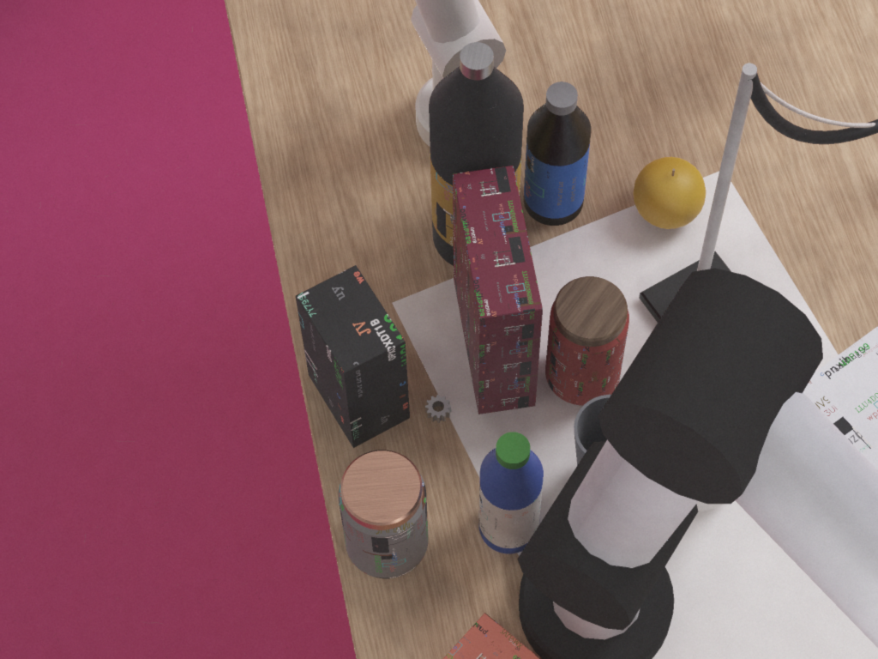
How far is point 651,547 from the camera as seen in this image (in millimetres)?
1480

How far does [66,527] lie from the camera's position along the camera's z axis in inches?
108.16

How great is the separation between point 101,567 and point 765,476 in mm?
1663

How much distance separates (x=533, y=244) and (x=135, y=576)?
1.047 metres

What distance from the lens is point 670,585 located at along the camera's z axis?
1723 millimetres

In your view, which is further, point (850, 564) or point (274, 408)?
point (274, 408)

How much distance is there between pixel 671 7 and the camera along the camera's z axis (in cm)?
206.8

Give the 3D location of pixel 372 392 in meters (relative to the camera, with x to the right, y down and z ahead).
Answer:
(-0.062, 0.059, 1.745)

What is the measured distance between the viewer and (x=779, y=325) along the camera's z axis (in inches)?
48.41

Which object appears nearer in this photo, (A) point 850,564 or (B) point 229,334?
(A) point 850,564

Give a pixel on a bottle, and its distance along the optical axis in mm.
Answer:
(556, 157), 1825 mm

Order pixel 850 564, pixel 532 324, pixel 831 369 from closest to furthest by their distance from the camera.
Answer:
pixel 850 564
pixel 532 324
pixel 831 369

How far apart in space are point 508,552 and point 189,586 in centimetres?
103.8

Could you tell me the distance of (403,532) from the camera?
166.7 centimetres

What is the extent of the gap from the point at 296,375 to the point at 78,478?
1.180ft

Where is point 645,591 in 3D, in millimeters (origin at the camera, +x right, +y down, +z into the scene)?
(170, 216, 1547)

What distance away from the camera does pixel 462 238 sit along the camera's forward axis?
172.4cm

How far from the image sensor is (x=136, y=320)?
9.530 ft
